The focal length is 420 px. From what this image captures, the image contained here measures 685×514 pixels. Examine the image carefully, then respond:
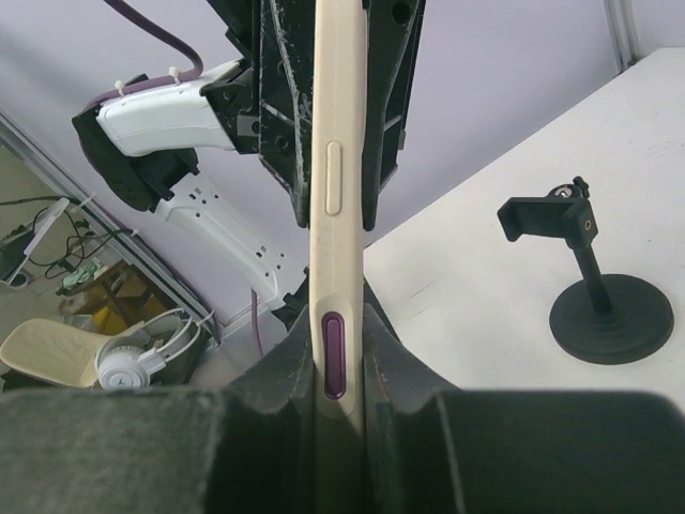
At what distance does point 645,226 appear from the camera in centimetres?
50.0

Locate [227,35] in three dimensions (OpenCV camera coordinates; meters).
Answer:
(-0.075, -0.147, 0.268)

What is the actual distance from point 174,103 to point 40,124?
1.659ft

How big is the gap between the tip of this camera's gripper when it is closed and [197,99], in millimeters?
253

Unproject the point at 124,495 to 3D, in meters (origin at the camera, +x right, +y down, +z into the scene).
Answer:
(-0.016, 0.017, 0.030)

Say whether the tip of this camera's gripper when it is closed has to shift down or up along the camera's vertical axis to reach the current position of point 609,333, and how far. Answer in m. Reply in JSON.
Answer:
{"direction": "down", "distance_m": 0.053}

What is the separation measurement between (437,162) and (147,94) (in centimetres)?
61.3

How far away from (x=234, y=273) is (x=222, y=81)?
0.60 meters

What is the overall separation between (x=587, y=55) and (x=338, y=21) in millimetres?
944

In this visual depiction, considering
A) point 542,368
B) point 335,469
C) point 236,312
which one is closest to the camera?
point 335,469

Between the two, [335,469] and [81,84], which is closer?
[335,469]

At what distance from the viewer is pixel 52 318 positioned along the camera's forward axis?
271.3 cm

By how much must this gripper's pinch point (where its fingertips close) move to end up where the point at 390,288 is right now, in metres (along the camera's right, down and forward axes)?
(0.077, 0.025, 0.540)

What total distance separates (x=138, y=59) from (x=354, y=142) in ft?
2.40

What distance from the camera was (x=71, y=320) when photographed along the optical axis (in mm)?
2703

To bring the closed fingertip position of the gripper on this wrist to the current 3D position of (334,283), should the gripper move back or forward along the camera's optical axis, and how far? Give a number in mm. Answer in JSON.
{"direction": "back", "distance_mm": 56}

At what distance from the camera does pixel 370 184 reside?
0.14m

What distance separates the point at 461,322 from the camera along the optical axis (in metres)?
0.55

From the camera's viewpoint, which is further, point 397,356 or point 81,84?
point 81,84

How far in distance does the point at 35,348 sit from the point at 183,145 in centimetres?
219.0

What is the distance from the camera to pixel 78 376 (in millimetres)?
2073

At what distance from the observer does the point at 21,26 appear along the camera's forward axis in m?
0.62

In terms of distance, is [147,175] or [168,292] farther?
[168,292]

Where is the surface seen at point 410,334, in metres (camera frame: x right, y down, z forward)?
(0.092, 0.100, 0.581)

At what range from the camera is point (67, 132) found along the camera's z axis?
695 millimetres

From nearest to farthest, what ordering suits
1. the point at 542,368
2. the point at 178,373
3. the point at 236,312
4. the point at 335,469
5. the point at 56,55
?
the point at 335,469
the point at 542,368
the point at 56,55
the point at 178,373
the point at 236,312

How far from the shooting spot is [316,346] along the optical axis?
9.8cm
